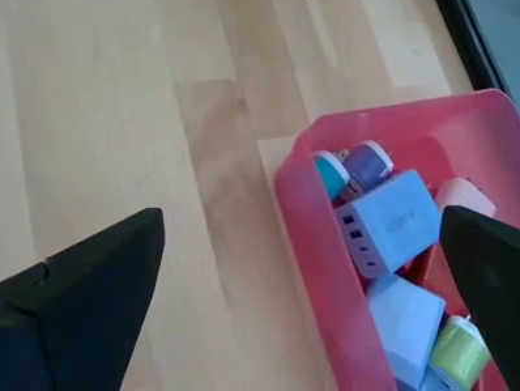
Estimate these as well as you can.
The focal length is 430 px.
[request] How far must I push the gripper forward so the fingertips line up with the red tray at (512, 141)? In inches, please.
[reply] approximately 8.0 inches
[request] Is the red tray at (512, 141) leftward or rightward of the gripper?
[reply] right
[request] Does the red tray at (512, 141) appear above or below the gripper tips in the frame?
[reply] above
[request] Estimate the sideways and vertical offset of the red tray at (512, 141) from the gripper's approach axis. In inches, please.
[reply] right: 6.7 inches and down: 1.8 inches
